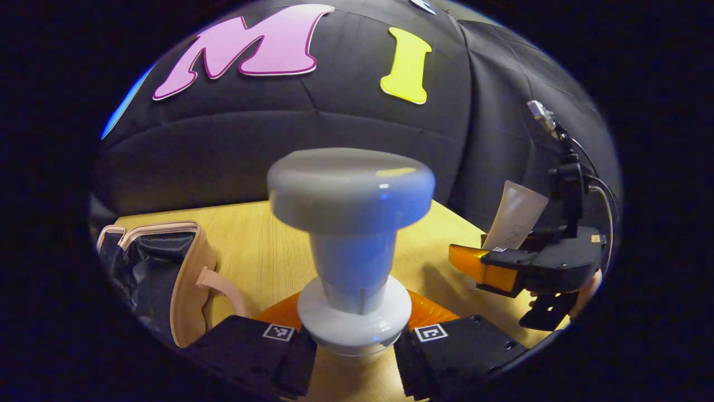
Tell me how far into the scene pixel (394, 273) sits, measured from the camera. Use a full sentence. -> Looking through the camera, pixel (394, 273) is about 24.0cm away.
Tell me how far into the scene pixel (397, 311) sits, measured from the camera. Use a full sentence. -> Looking through the camera, pixel (397, 311) is about 7.6cm away.
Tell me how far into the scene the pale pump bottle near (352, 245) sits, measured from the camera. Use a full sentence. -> Looking through the camera, the pale pump bottle near (352, 245) is about 4.7cm away.
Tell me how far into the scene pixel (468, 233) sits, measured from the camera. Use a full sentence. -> Looking through the camera, pixel (468, 233) is about 34.6cm away.
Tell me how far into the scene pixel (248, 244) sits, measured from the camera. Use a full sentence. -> Looking through the camera, pixel (248, 244) is about 26.2cm away.
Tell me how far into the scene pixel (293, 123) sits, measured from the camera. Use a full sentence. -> Looking through the camera, pixel (293, 123) is about 30.9cm away.
